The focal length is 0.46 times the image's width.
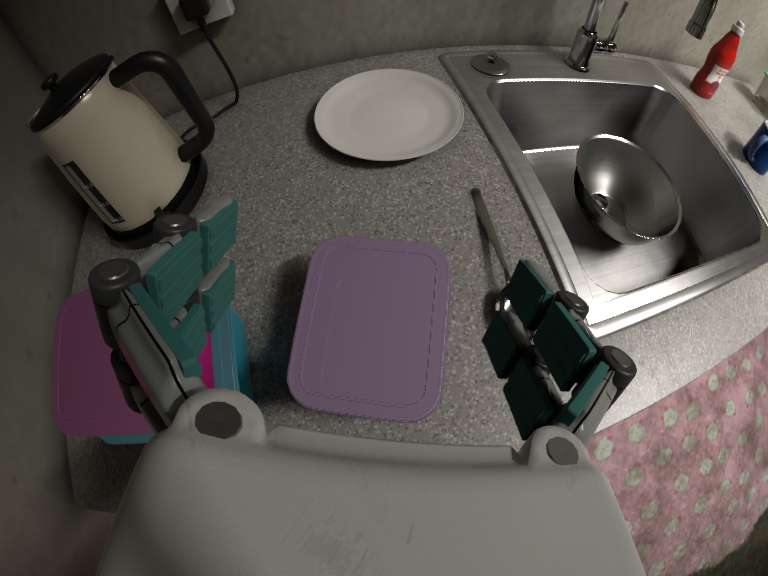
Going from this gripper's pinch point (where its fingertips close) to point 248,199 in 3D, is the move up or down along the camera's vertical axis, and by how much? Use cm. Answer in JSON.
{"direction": "up", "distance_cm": 10.5}

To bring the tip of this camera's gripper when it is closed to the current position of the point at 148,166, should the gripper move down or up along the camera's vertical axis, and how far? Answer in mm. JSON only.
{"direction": "up", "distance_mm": 135}

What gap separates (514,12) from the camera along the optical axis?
0.45 metres

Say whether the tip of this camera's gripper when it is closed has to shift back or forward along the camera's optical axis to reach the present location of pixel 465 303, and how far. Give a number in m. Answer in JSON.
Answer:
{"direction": "forward", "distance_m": 0.189}

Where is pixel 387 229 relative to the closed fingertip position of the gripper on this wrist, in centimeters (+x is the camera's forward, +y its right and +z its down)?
(22.4, 0.8, -5.8)

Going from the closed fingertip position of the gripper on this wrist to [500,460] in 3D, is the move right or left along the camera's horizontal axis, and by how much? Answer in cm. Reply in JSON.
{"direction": "right", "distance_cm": 2.6}

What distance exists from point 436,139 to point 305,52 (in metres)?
0.29

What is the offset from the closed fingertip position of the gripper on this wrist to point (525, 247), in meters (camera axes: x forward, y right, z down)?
(0.208, 0.158, -0.039)

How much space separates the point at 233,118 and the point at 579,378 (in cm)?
55.7

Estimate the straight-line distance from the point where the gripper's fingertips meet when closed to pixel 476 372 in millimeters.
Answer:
204

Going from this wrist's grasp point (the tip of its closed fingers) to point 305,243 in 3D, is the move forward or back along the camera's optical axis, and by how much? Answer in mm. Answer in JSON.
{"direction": "forward", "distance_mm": 224}

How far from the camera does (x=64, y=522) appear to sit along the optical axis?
0.784 ft

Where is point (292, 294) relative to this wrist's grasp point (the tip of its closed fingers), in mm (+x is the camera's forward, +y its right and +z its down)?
(202, -89, 11)

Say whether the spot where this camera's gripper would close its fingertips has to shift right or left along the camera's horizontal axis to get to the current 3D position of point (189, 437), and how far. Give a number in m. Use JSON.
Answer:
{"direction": "left", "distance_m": 0.024}

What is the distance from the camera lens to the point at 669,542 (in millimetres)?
832

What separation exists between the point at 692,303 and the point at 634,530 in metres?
1.25

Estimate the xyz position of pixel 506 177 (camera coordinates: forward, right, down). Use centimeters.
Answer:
(39.3, 14.9, -13.4)

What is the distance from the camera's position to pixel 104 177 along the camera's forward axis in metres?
0.28

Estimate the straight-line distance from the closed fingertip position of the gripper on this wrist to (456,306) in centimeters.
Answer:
20.4

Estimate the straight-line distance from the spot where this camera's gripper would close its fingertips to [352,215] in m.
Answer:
0.25
